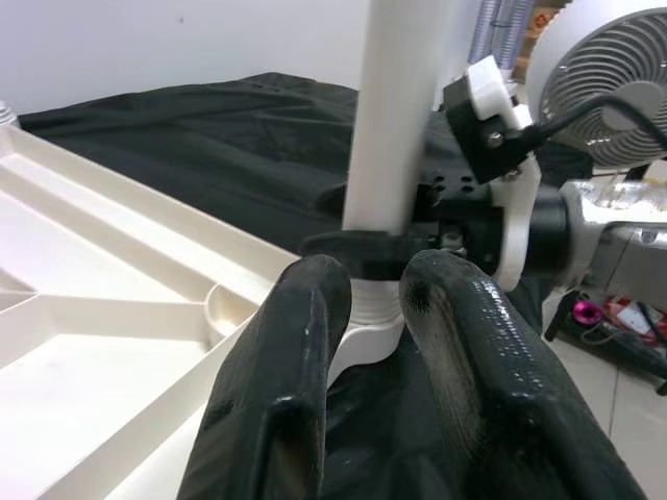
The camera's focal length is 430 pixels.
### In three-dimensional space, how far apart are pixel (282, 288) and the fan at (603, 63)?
roughly 36.0 centimetres

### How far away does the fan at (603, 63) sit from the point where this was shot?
I'd say 32.5 centimetres.

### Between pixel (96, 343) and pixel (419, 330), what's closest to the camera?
Pixel (419, 330), it seems.

